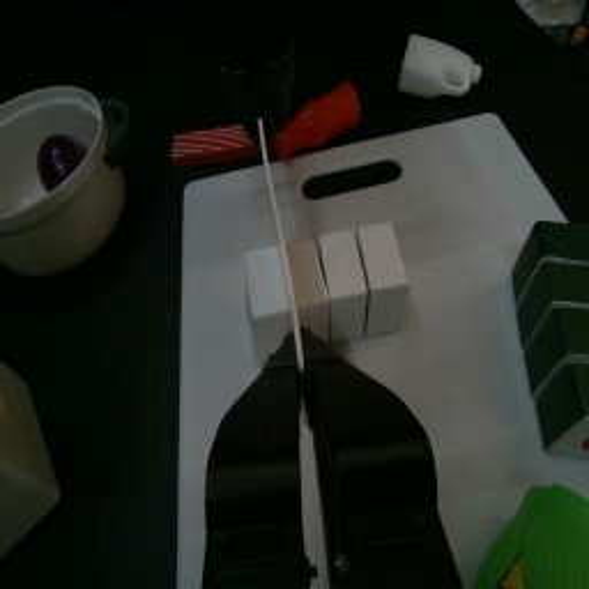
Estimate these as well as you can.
Q: Range to the point at column 5, row 222? Give it in centimetres. Reply in plain English.
A: The z-distance from the camera to the point at column 5, row 222 is 23.4cm.
Q: Along the viewing direction, how far away is the point at column 129, row 493? Give it in centimetres. Reply in plain English.
A: The distance from the camera to the point at column 129, row 493 is 20.3cm.
Q: Verify: the point at column 249, row 541 has smaller depth from the camera than the point at column 507, row 346. Return a boolean.
A: true
Q: Along the viewing direction, how far away is the point at column 141, row 212? Give it in centimetres. Reply in plain English.
A: The camera depth at the point at column 141, row 212 is 30.4cm.
Q: Which of these two is further from the camera: the point at column 362, row 185, the point at column 486, row 537? Reply in plain English.
A: Of the point at column 362, row 185 and the point at column 486, row 537, the one sitting further away is the point at column 362, row 185.
Q: How far is the point at column 362, row 185 to the point at column 5, row 222? Give it in centimetres. Reply in plain English.
A: The Euclidean distance from the point at column 362, row 185 to the point at column 5, row 222 measures 25.4cm.
